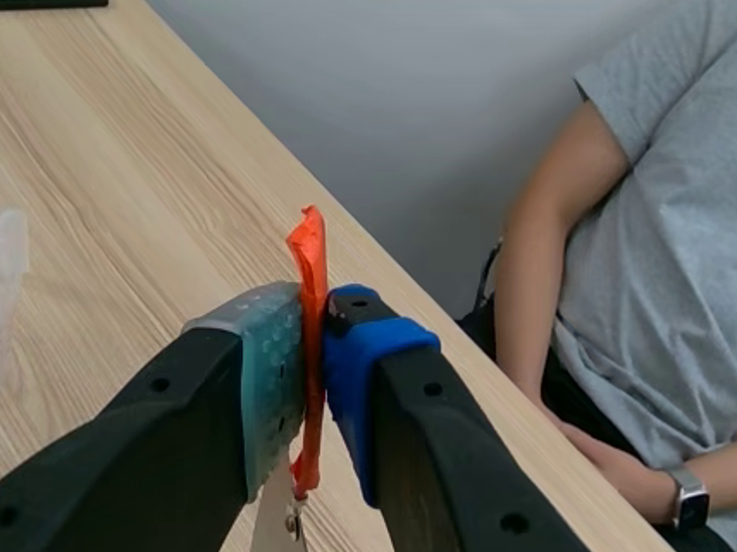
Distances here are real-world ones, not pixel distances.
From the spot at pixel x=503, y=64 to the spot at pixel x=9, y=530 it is 92.4 cm.
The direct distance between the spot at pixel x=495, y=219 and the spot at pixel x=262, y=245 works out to 59.7 cm.
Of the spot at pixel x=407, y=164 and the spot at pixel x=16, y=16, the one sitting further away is the spot at pixel x=407, y=164.
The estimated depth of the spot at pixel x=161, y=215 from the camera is 55.9 cm.
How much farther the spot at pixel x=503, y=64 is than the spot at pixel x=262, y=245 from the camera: 33.6 cm.
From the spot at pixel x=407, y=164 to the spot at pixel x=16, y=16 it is 54.4 cm.
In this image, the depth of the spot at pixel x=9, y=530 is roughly 6.2 cm.
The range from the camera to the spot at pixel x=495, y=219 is 108.6 cm.
